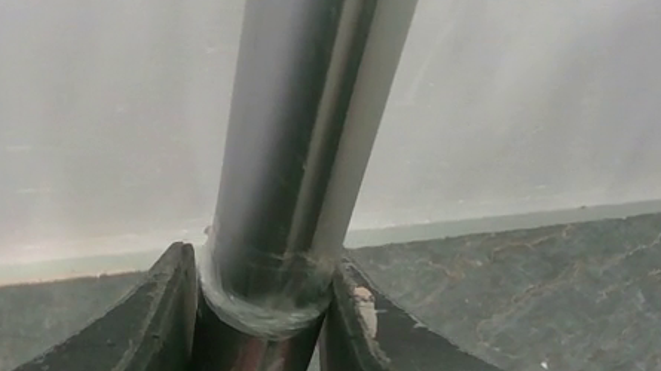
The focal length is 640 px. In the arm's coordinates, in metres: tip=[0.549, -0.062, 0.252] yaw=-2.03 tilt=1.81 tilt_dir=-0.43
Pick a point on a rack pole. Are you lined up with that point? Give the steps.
Rack pole: pixel (324, 55)
Where the gripper would land if it went straight down: below the picture
Error right in the picture ~ 0.002 m
Error up in the picture ~ -0.027 m, ignoring height (the point only appears above the landing spot because of the viewpoint)
Picture right, in the arm's axes = (cos(yaw), sin(yaw)) = (cos(-2.03), sin(-2.03)) = (-0.443, -0.896)
Picture up, in the arm's axes = (-sin(yaw), cos(yaw)) = (0.896, -0.443)
Move = error right * picture right + error up * picture up = 0.002 * (-0.443, -0.896) + (-0.027) * (0.896, -0.443) = (-0.025, 0.010) m
Goal = tip + move = (0.549, -0.062) + (-0.025, 0.010) = (0.524, -0.052) m
Distance to move = sqrt((-0.025)**2 + 0.010**2) = 0.027 m
Lined up (within 0.02 m)? 0.027 >= 0.02, so no
